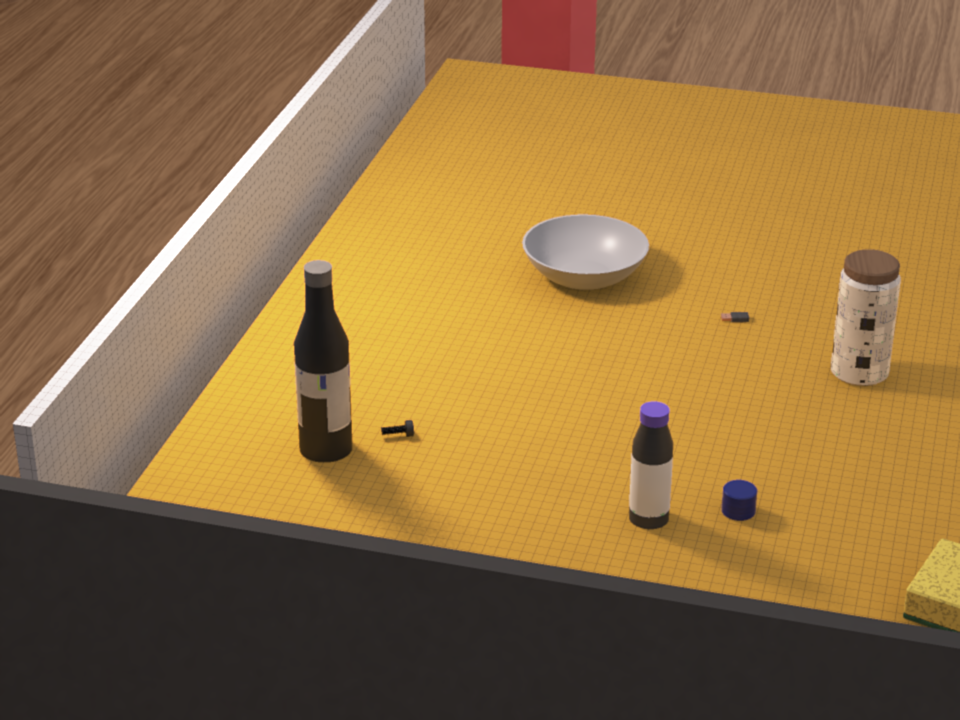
Question: pixel (555, 237) further from lens than the bottle located at (651, 468)
Options: No | Yes
Answer: Yes

Question: I need the actual distance from pixel (634, 455) to the bolt located at (400, 429), not the on-screen one.
Options: 0.54 m | 0.31 m
Answer: 0.31 m

Question: Tell me the distance from the camera to the jar located at (866, 317).
Options: 0.96 m | 2.33 m | 3.62 m | 1.50 m
Answer: 2.33 m

Question: Pixel (634, 260) and pixel (69, 436): which is further from the camera?
Options: pixel (634, 260) | pixel (69, 436)
Answer: pixel (634, 260)

Question: the depth at the bolt located at (400, 429)?
Options: 4.09 m | 2.28 m | 0.71 m | 1.27 m
Answer: 2.28 m

